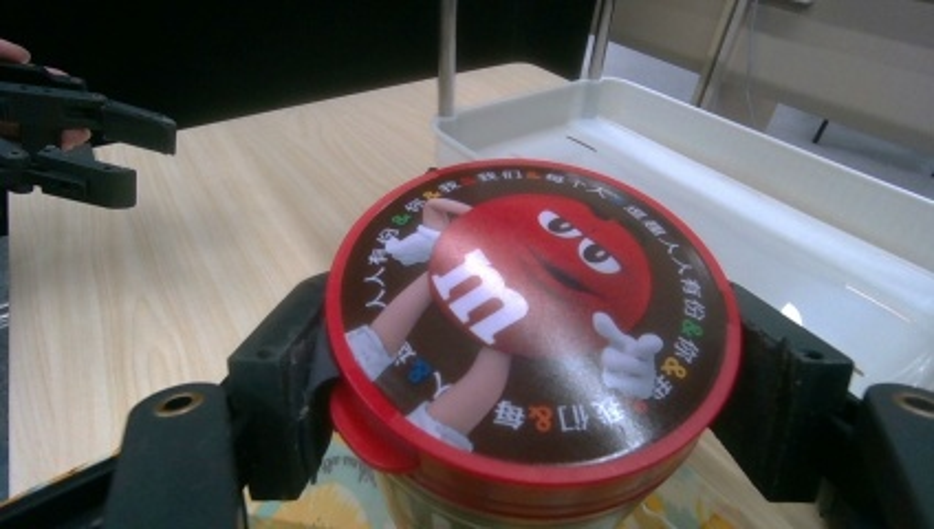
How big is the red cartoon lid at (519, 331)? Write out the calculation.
Physical size: about 6.5 cm
Edge pixels: (338, 360), (732, 298)
Apparent size = sqrt((732 - 338)^2 + (360 - 298)^2) = 399 px
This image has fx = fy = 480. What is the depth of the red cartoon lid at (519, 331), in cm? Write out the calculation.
Depth = focal length * physical size / apparent size = 480 * 6.5 / 399 = 7.8 cm
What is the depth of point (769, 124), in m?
2.20
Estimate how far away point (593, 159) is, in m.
0.39
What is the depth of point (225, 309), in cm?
30.3
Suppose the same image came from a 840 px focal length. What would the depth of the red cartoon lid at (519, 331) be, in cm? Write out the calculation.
Depth = focal length * physical size / apparent size = 840 * 6.5 / 399 = 13.7 cm
